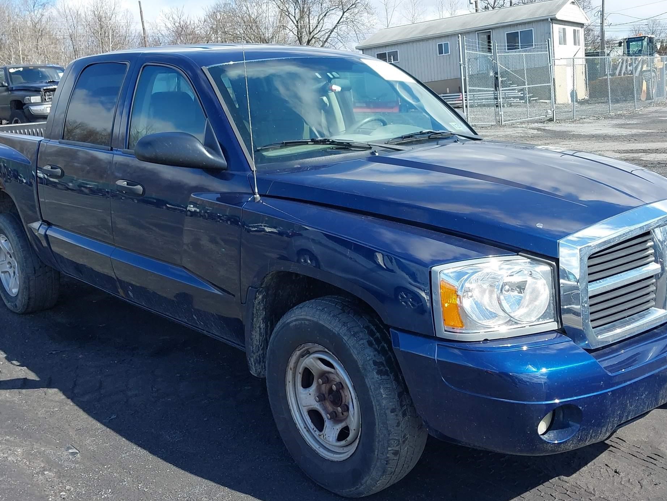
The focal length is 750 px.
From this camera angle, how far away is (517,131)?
70.6 feet

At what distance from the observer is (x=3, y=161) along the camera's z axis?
5.72 meters

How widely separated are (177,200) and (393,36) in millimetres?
46231

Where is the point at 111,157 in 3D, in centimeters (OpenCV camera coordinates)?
(-131, -55, 441)

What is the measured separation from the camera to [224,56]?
407 centimetres

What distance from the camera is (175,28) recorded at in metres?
52.2

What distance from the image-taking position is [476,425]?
8.83ft

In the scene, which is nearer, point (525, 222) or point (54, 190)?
point (525, 222)

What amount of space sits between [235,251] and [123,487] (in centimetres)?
118

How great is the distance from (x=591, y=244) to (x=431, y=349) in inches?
28.0

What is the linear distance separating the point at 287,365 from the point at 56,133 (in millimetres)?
2765

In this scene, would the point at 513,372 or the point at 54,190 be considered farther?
the point at 54,190

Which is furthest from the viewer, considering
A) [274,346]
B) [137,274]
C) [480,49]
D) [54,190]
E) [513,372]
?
[480,49]

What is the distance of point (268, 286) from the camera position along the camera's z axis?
3464mm

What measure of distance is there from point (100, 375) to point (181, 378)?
55cm

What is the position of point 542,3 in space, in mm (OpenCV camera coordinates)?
(12032, -14207, 42533)

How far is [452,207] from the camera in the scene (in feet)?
9.62

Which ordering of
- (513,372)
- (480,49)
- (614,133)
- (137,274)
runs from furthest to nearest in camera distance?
(480,49)
(614,133)
(137,274)
(513,372)

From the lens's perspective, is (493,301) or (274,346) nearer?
(493,301)

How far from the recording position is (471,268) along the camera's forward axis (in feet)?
8.87

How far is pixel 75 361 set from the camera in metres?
5.00

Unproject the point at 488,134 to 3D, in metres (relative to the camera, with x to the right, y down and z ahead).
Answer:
(4.42, -3.29, 21.05)

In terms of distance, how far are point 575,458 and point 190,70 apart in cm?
275
